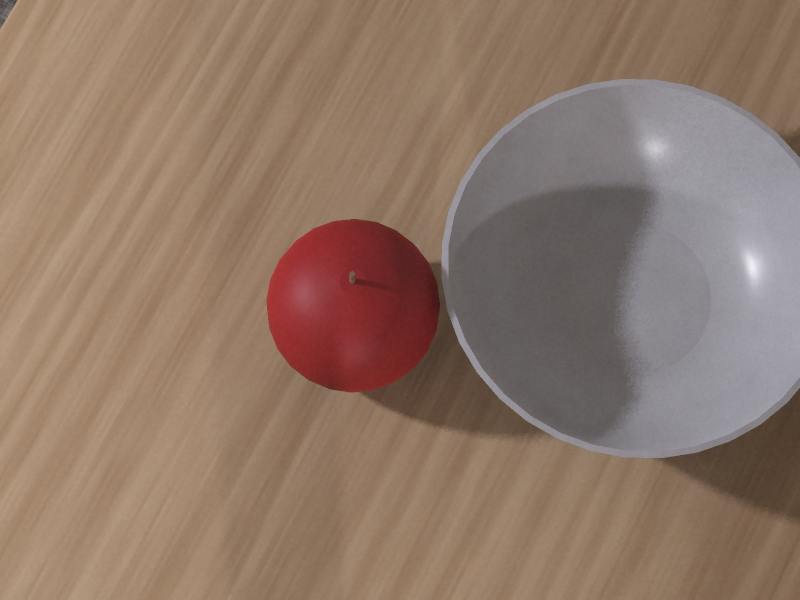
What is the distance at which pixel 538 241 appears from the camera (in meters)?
1.222

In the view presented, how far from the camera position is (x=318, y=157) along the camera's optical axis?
1242 millimetres

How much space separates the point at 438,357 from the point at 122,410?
148mm

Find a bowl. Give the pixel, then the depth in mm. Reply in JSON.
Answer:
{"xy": [631, 268], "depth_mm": 1222}

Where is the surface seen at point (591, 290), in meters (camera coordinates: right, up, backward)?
(0.089, 0.004, -1.218)

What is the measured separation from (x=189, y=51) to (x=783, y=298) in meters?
0.307

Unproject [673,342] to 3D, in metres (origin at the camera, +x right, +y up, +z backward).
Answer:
(0.126, -0.020, -1.211)

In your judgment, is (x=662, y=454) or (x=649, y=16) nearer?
(x=662, y=454)

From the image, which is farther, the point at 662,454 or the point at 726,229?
the point at 726,229

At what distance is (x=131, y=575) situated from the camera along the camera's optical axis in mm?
1180

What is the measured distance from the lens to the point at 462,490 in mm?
1193

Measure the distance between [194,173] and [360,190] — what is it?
0.259ft

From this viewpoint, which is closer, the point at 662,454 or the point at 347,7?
the point at 662,454

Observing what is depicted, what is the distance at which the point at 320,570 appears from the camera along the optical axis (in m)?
1.181

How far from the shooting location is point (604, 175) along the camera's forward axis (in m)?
1.226

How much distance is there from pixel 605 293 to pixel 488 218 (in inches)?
2.62

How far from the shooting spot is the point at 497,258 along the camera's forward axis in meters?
1.208

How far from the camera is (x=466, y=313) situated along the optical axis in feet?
3.866
